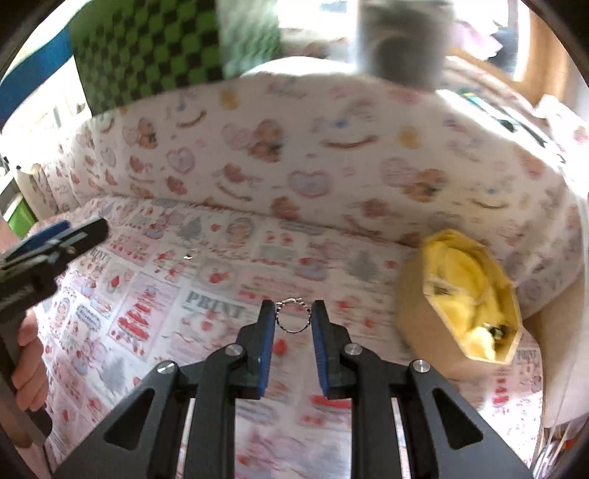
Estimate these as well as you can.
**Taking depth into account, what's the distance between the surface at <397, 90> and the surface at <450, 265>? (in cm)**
14.6

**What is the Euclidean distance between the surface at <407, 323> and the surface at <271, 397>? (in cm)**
10.7

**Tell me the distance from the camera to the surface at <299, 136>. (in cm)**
15.6

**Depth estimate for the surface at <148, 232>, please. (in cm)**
21.9

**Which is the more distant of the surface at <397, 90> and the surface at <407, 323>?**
surface at <407, 323>

